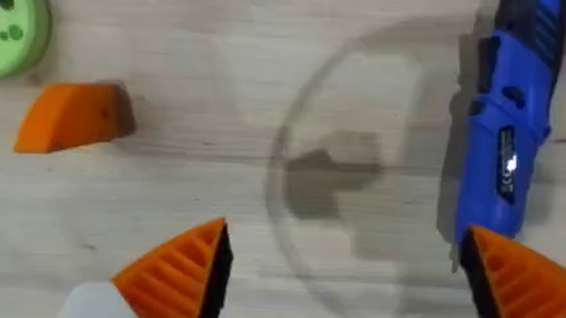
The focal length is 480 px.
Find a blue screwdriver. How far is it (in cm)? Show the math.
Location: (522, 52)
Opposite edges: (470, 109), (548, 120)
Span in the image = sqrt((548 - 470)^2 + (120 - 109)^2) = 79 px
True span: about 5.0 cm
Distance from the camera = focal length * true span / span in the image = 480 * 5.0 / 79 = 30.4 cm
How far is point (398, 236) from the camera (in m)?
0.366
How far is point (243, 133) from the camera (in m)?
0.350
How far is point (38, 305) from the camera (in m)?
0.392
